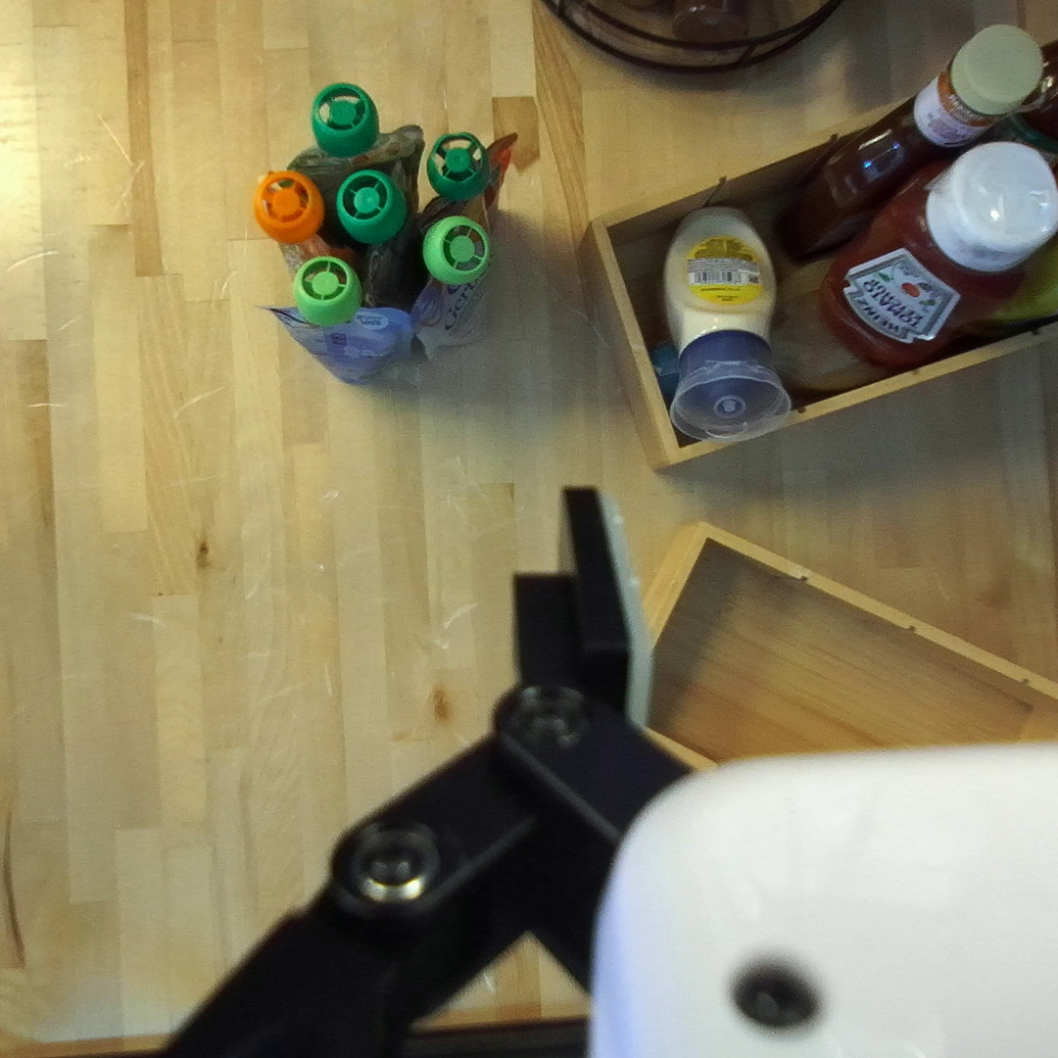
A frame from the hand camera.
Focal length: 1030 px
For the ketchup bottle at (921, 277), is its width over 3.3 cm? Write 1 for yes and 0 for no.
1
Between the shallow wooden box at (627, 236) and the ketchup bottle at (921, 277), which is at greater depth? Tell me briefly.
The shallow wooden box.
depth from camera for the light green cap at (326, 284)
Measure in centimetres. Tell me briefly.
Maybe 48.8 cm.
